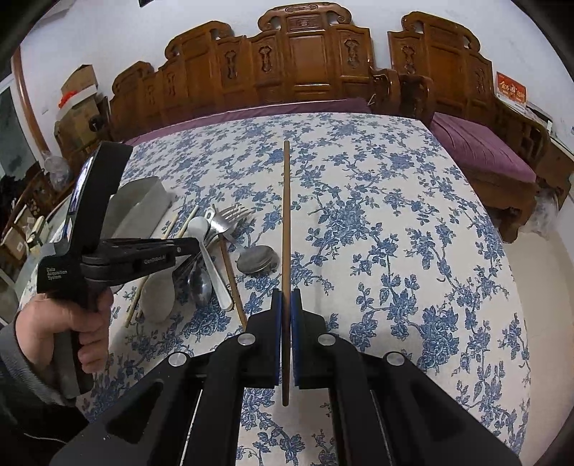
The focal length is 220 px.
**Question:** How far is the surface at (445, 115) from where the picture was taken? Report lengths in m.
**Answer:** Approx. 0.805 m

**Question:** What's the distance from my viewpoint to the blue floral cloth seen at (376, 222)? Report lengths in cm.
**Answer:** Approx. 26.2 cm

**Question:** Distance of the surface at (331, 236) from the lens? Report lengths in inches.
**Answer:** Approx. 10.2 in

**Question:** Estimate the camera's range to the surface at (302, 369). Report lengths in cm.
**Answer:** Approx. 6.8 cm

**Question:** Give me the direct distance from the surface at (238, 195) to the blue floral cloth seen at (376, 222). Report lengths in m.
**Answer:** Approx. 0.209 m

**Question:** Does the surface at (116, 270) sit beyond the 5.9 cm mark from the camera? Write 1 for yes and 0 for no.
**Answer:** 1

